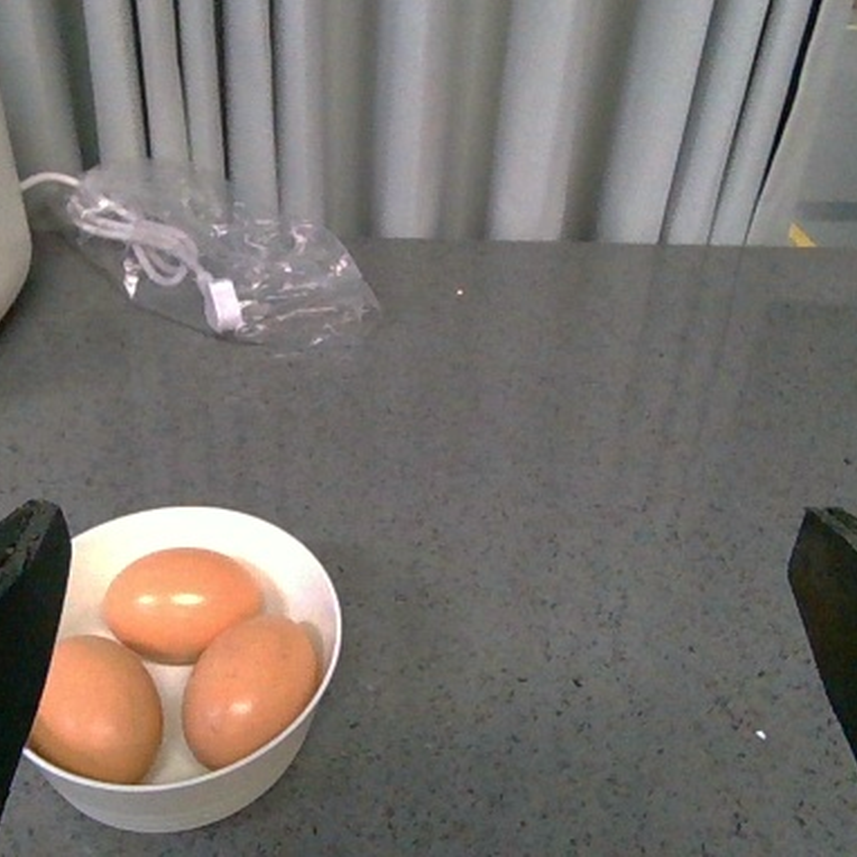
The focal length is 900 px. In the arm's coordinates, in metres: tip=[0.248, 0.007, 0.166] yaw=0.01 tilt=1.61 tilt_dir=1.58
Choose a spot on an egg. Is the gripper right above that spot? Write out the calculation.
Egg: at (99, 712)
Going straight down, the gripper lands: below the image
Gap right in the image ≈ -0.089 m
Gap up in the image ≈ 0.115 m
Image right, in the arm's axes = (cos(yaw), sin(yaw)) = (cos(0.01), sin(0.01)) = (1.000, 0.010)
Image up, in the arm's axes = (-sin(yaw), cos(yaw)) = (-0.010, 1.000)
Move = gap right × image right + gap up × image up = -0.089 × (1.000, 0.010) + 0.115 × (-0.010, 1.000) = (-0.090, 0.114) m
Target = tip + move = (0.248, 0.007) + (-0.090, 0.114) = (0.158, 0.121) m
Distance to move = √((-0.090)² + 0.114²) = 0.145 m
Lined up (within 0.02 m)? 0.145 ≥ 0.02, so no
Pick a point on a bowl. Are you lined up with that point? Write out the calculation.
Bowl: at (185, 795)
Going straight down, the gripper lands: below the image
Gap right in the image ≈ -0.059 m
Gap up in the image ≈ 0.093 m
Image right, in the arm's axes = (cos(yaw), sin(yaw)) = (cos(0.01), sin(0.01)) = (1.000, 0.010)
Image up, in the arm's axes = (-sin(yaw), cos(yaw)) = (-0.010, 1.000)
Move = gap right × image right + gap up × image up = -0.059 × (1.000, 0.010) + 0.093 × (-0.010, 1.000) = (-0.060, 0.092) m
Target = tip + move = (0.248, 0.007) + (-0.060, 0.092) = (0.188, 0.099) m
Distance to move = √((-0.060)² + 0.092²) = 0.110 m
Lined up (within 0.02 m)? 0.110 ≥ 0.02, so no
